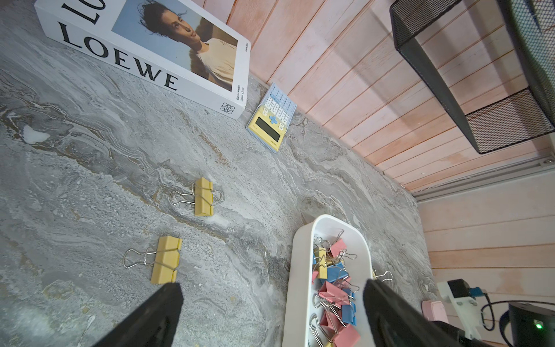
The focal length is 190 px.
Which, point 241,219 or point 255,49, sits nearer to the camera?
point 241,219

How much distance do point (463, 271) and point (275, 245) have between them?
718 millimetres

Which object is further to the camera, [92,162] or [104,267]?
[92,162]

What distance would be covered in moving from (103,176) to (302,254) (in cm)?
29.0

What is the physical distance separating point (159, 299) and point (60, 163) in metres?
0.245

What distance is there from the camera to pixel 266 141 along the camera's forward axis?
1.274 feet

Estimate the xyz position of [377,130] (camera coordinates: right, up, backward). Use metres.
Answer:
(0.312, 0.130, -0.577)

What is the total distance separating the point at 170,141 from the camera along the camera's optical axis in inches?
11.63

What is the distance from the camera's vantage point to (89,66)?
26.4cm

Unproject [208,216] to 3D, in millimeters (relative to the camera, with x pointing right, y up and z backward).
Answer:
(-96, -55, -292)

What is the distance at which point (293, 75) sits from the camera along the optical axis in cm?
47.3

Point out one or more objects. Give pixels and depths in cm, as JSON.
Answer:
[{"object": "white storage box", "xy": [295, 270], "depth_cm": 31.5}]

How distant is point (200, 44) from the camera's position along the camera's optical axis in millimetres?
333

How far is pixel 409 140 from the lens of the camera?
0.591 m

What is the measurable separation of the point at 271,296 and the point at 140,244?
20.1 centimetres

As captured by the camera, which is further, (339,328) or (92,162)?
(339,328)

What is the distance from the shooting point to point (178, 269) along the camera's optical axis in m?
0.249

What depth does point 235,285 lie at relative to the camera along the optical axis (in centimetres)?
28.2
